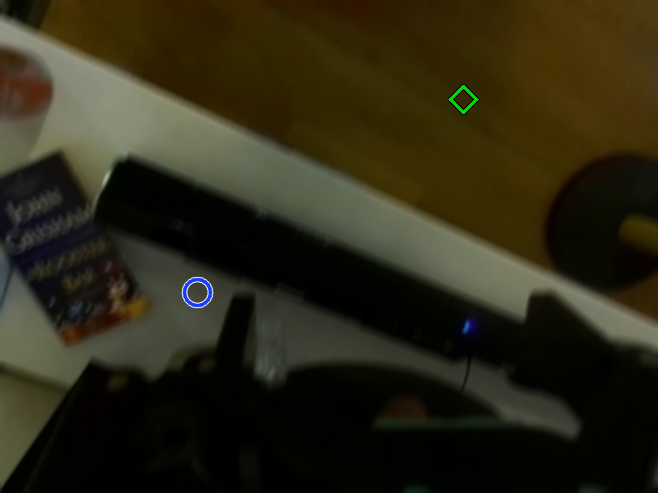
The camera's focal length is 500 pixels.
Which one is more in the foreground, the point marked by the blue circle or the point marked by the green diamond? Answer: the point marked by the blue circle
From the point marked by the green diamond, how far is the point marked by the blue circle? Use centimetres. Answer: 80.7 cm
